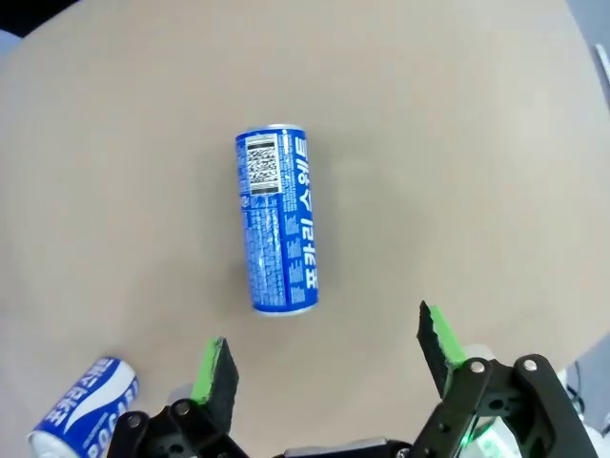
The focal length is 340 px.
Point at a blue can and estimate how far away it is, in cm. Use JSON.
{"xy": [272, 152], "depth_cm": 23.3}
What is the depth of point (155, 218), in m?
0.275
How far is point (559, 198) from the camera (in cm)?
31.9
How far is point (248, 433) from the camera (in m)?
0.309
